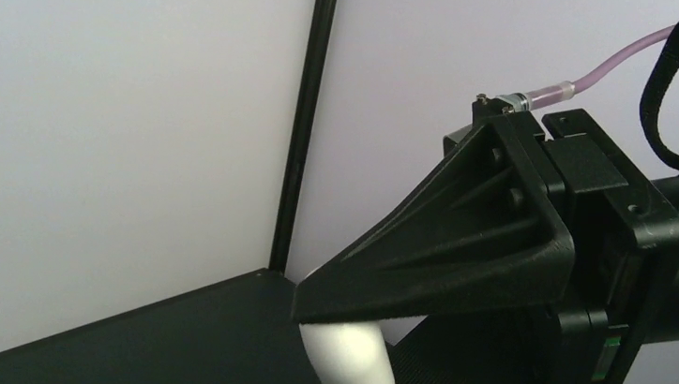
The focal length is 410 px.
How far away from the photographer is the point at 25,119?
50.1 centimetres

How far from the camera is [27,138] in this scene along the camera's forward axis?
1.672 feet

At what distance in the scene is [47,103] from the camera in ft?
1.68

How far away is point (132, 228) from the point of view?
65.5 cm

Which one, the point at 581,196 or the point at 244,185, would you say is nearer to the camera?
the point at 581,196

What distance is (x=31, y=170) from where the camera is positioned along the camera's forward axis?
1.718 feet

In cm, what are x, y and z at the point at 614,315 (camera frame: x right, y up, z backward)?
(7.8, -3.5, -11.1)

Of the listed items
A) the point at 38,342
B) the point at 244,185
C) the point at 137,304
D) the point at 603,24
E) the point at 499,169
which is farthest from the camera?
the point at 244,185

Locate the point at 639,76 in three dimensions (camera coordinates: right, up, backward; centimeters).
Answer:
(38.4, 14.9, -50.2)

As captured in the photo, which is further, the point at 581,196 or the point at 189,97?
the point at 189,97

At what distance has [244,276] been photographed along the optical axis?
0.85m

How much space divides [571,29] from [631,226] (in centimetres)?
56.3

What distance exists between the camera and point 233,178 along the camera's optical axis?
773mm

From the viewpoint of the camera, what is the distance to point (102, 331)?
0.62m

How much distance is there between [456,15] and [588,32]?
197 millimetres

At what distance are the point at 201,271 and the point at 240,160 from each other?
0.23m

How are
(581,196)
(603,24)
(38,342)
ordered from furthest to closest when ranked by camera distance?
(38,342)
(603,24)
(581,196)

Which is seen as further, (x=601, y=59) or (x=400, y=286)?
(x=601, y=59)

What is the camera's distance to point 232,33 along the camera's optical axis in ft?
2.19

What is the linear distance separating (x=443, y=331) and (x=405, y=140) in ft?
1.89

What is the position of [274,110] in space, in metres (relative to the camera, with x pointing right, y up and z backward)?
(-0.125, 0.156, -0.796)

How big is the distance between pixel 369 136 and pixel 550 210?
2.211ft

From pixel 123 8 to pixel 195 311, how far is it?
47.5cm
